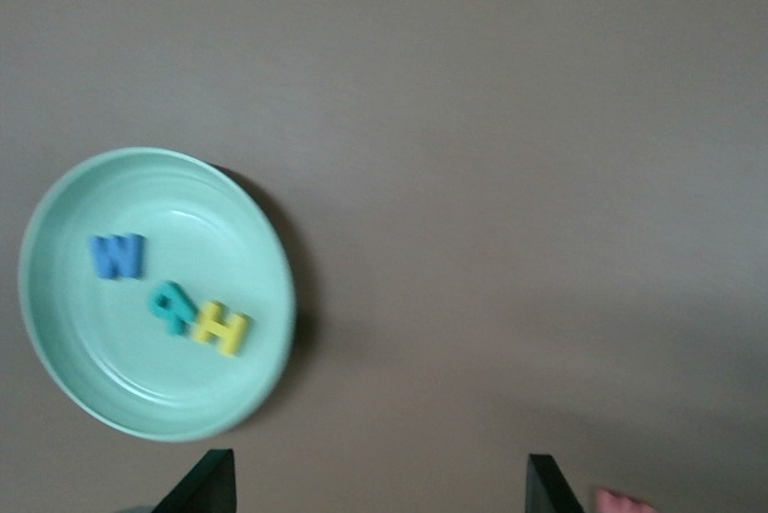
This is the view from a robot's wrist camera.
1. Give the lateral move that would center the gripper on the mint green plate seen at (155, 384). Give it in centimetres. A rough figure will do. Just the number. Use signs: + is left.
+18
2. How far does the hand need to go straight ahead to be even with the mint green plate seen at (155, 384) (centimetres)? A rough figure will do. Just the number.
20
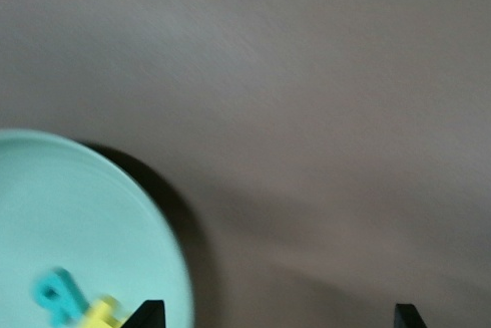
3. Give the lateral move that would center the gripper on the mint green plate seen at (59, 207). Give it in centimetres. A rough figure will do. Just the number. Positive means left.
+15
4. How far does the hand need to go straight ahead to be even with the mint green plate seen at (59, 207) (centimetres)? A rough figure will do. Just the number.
9
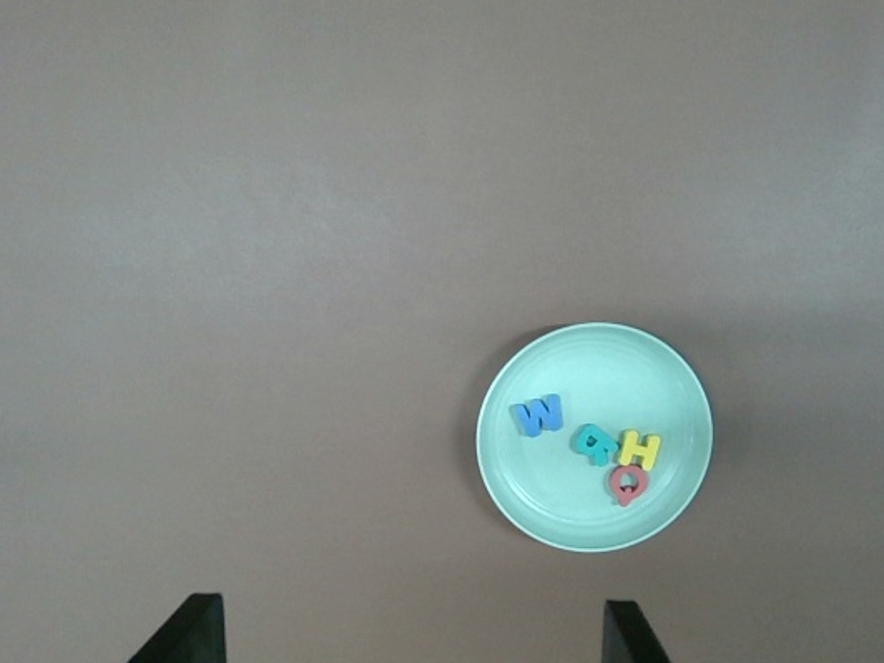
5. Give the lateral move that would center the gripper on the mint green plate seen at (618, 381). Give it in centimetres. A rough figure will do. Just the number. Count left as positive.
-15
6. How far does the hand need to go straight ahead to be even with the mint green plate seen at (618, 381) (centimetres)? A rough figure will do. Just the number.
40
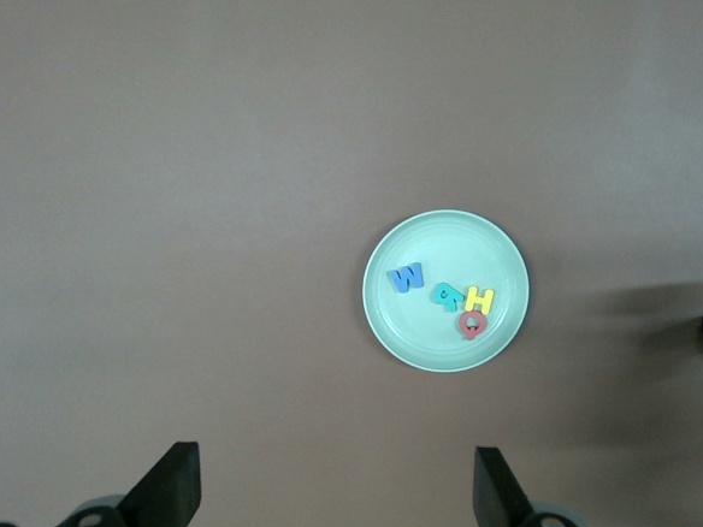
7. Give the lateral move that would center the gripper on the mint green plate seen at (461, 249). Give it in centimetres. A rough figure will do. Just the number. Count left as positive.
-13
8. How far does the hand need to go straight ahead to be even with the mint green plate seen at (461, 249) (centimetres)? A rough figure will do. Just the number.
42
